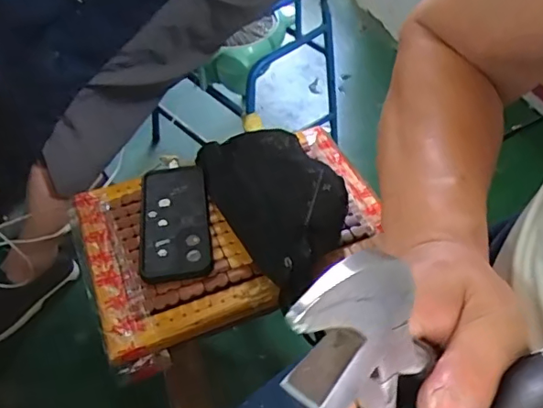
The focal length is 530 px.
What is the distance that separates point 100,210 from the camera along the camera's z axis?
0.658m

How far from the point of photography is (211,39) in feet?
3.203

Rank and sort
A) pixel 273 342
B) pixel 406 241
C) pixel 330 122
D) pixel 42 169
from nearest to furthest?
1. pixel 406 241
2. pixel 42 169
3. pixel 273 342
4. pixel 330 122

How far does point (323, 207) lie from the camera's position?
559 millimetres

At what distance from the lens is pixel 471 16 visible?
1.110ft

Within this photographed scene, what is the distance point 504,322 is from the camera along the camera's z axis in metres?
0.200

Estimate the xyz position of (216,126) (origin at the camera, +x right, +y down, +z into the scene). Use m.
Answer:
(-0.150, -0.211, 1.455)

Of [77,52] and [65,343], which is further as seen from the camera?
[65,343]

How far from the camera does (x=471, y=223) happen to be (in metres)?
0.269

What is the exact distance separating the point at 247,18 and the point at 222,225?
50.0cm

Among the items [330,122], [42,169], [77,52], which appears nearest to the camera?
[77,52]

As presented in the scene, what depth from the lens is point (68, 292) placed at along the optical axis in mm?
1139

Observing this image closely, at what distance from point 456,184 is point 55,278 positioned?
1.038m

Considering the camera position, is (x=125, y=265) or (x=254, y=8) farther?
(x=254, y=8)

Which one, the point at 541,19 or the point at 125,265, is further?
the point at 125,265

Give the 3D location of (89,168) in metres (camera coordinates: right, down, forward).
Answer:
(-0.335, -0.066, 0.978)

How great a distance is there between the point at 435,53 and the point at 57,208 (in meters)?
0.796

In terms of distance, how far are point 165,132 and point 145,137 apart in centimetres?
5.5

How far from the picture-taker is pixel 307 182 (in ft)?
1.898

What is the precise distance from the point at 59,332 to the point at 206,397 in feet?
1.750

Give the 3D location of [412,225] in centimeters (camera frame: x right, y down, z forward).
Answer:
(7.5, 1.1, 28.1)

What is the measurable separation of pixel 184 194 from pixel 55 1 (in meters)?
0.427

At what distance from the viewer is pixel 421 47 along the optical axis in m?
0.360
